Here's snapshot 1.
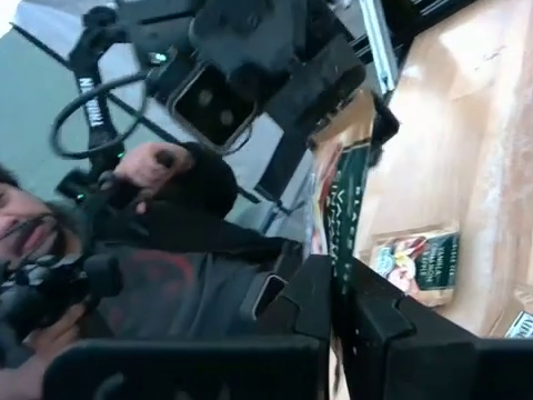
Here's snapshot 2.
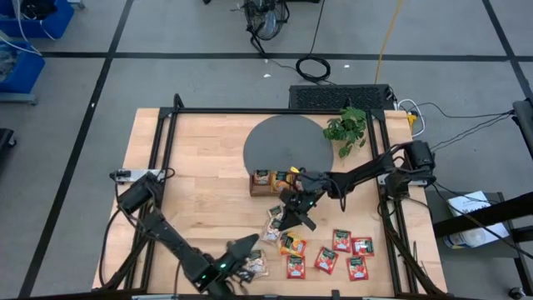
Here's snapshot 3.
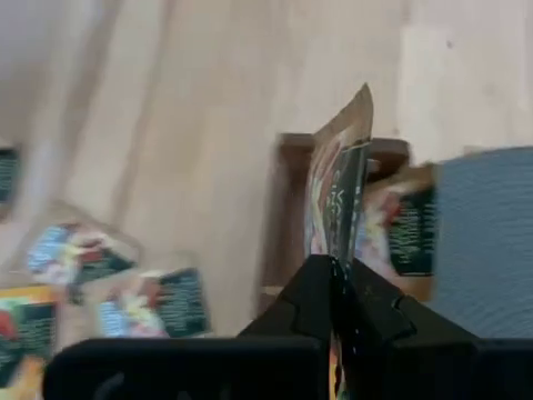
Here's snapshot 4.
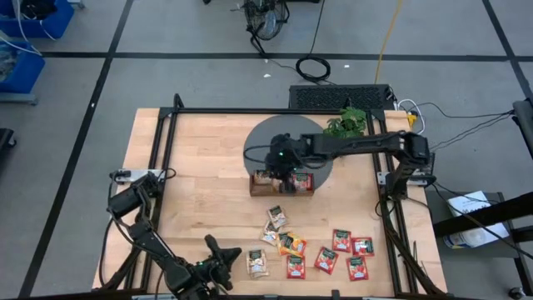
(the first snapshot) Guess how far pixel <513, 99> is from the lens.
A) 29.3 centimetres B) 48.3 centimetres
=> A) 29.3 centimetres
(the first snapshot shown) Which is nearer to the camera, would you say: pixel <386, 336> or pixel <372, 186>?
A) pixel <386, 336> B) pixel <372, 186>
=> A) pixel <386, 336>
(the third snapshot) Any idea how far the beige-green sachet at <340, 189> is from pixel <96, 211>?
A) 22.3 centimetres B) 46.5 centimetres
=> A) 22.3 centimetres
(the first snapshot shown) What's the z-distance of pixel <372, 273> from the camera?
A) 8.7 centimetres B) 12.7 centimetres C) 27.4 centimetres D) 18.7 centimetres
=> A) 8.7 centimetres
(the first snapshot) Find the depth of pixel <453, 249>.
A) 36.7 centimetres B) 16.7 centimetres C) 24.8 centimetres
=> C) 24.8 centimetres
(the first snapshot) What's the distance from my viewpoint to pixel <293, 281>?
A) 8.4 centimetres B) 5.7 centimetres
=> A) 8.4 centimetres
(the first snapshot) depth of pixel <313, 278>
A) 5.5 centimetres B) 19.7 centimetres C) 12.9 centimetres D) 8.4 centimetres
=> D) 8.4 centimetres
